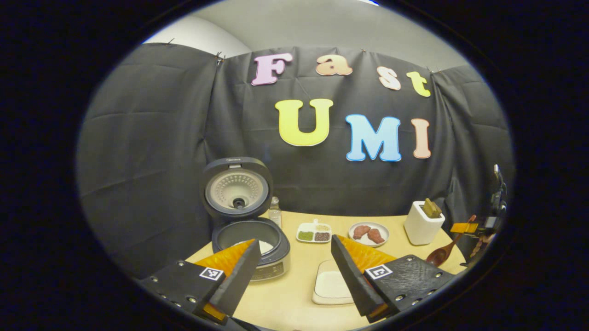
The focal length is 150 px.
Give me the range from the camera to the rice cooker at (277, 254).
approx. 33.2 cm
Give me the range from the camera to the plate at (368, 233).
approx. 57.9 cm
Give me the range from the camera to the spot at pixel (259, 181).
approx. 45.9 cm
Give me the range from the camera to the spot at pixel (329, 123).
approx. 80.1 cm
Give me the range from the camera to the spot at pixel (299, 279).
approx. 35.9 cm
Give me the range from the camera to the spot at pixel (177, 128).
approx. 66.5 cm
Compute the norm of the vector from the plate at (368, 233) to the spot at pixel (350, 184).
approx. 35.6 cm
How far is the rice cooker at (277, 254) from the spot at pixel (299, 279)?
approx. 17.2 cm
